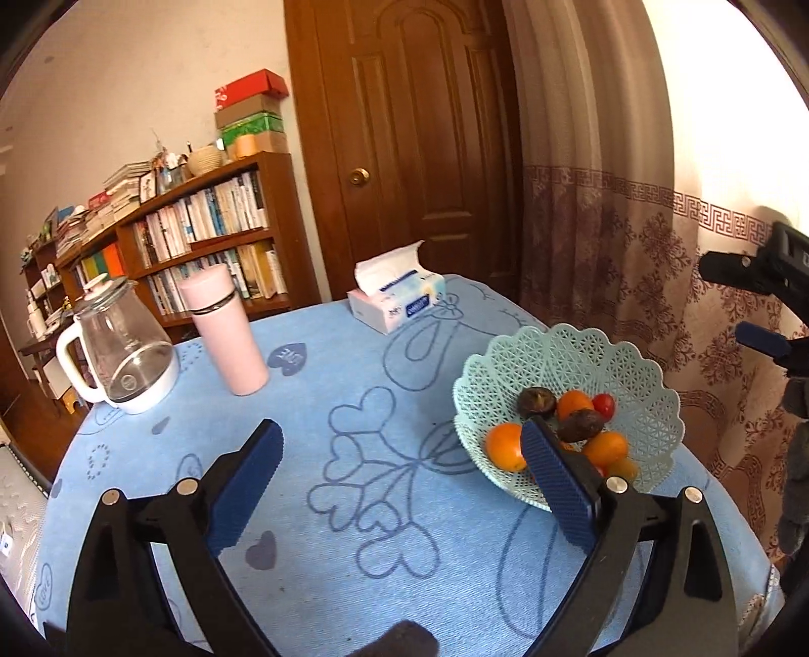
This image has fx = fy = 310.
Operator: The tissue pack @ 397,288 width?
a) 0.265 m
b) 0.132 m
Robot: b
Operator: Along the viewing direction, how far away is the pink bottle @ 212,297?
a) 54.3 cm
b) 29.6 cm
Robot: b
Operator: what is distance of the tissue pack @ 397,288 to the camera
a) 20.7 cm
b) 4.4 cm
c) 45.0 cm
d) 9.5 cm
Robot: c
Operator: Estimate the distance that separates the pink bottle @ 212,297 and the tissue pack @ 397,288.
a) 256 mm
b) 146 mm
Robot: a
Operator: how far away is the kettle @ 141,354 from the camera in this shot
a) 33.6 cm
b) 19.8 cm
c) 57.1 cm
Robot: a
